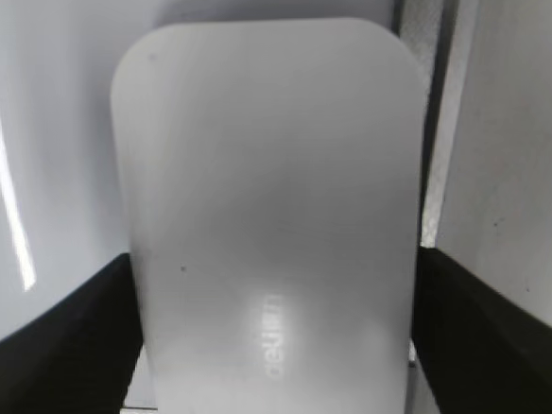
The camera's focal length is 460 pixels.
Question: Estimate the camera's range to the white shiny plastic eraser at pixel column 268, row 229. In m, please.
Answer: 0.097 m or so.

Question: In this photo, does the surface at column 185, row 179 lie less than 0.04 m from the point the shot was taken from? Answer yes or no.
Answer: no

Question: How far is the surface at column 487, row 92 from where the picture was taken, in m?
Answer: The camera is 0.124 m from the surface at column 487, row 92.

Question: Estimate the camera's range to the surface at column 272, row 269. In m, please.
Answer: Close to 0.100 m.

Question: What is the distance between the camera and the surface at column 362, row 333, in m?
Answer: About 0.105 m.

